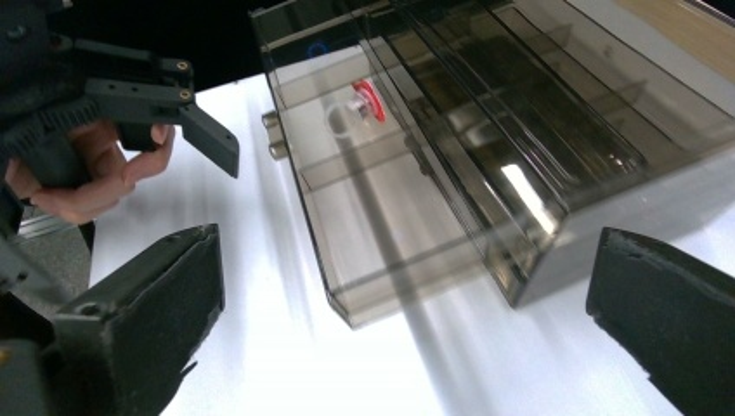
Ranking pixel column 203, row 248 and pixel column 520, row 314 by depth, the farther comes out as pixel column 520, row 314.
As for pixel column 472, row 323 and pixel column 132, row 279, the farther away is pixel column 472, row 323.
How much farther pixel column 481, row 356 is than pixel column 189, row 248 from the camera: 131mm.
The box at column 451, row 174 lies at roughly 237mm from the camera.
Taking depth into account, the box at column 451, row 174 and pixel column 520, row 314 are 92mm apart.
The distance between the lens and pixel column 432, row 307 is 227mm.
